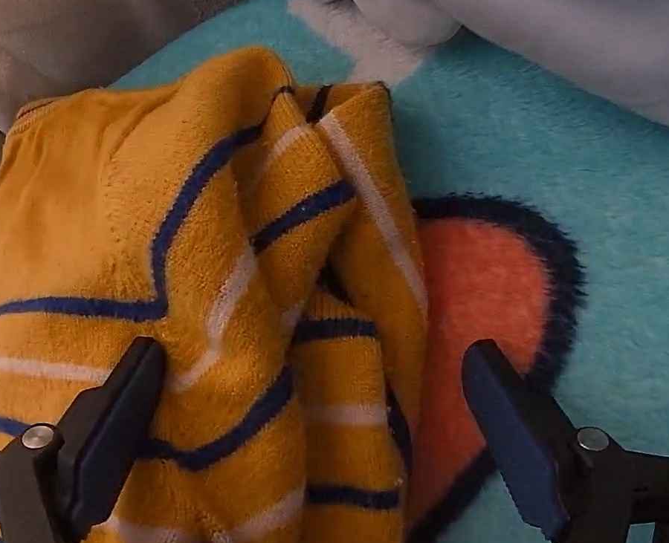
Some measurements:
camera depth of the spot at (668, 241) (millimeters): 99
further back: the spot at (123, 443) or the spot at (552, 319): spot at (552, 319)
greater camera distance (the spot at (213, 541), the spot at (80, 70)): spot at (80, 70)
the spot at (99, 450) depth (millimeters): 75
